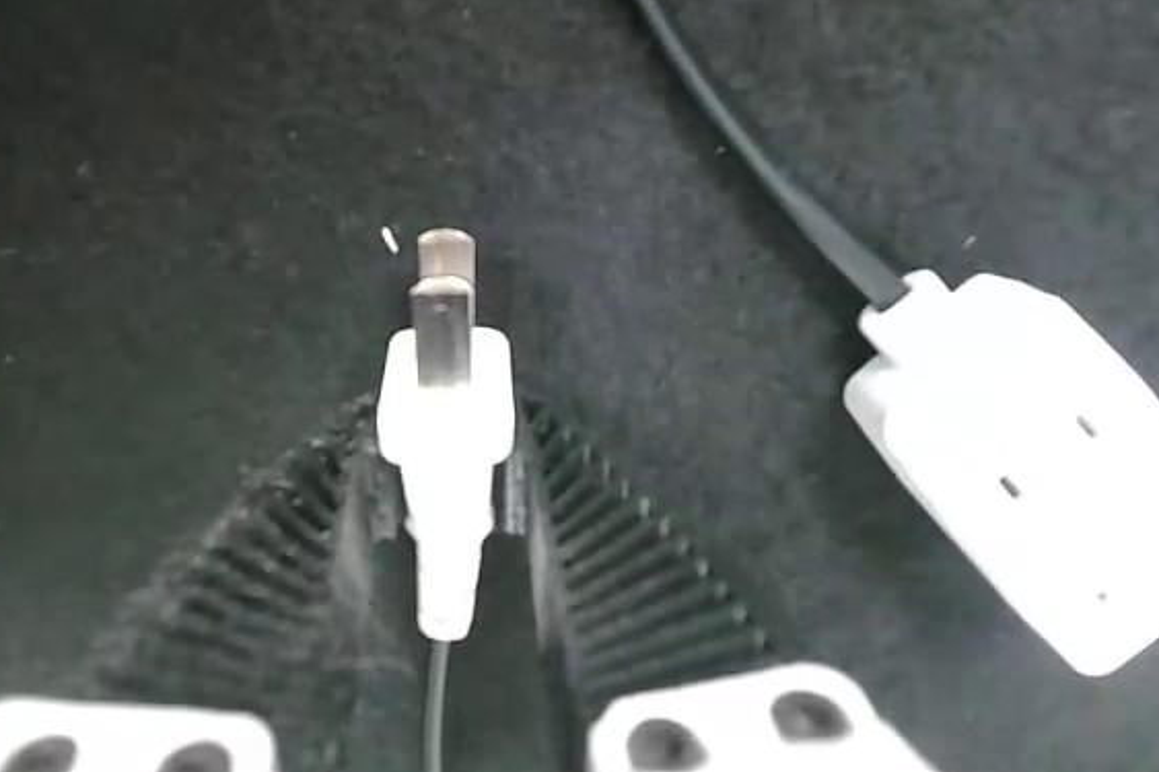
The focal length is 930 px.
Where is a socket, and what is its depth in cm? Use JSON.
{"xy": [1028, 464], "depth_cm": 11.8}
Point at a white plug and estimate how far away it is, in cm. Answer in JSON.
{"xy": [435, 394], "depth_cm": 11.0}
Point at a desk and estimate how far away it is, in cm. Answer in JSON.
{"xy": [124, 62], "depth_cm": 11.4}
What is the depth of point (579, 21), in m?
0.117
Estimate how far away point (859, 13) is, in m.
0.119
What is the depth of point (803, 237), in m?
0.126
